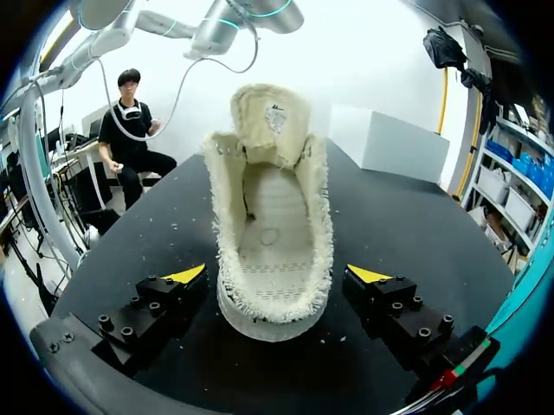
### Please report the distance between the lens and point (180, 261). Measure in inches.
5.6 in

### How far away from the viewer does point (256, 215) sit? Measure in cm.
19.1 cm

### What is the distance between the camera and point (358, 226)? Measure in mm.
208 mm

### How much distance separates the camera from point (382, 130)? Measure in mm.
340 mm

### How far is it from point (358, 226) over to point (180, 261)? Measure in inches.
7.8 in

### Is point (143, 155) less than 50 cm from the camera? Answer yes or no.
no

